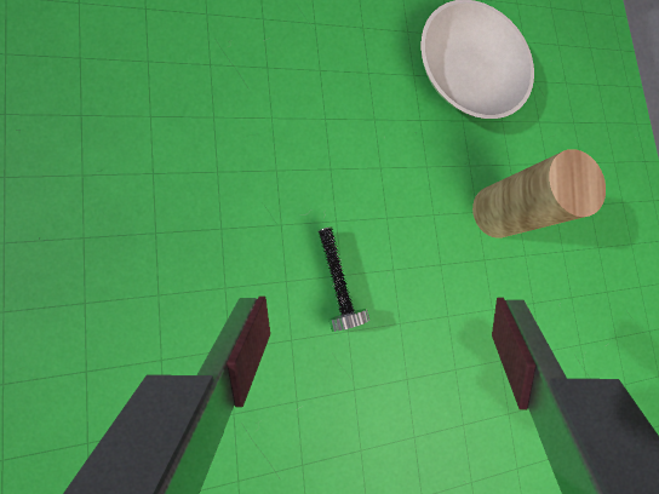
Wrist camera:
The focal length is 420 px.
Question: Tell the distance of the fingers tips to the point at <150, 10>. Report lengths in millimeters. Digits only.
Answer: 247

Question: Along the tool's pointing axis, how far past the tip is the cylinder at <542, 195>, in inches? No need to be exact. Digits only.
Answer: 4

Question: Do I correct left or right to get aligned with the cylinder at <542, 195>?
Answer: right

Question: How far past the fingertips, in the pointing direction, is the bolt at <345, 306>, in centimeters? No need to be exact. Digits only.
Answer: 9

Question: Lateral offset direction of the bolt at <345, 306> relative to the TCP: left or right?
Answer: left

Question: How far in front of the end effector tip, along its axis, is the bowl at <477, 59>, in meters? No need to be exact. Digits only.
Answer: 0.23

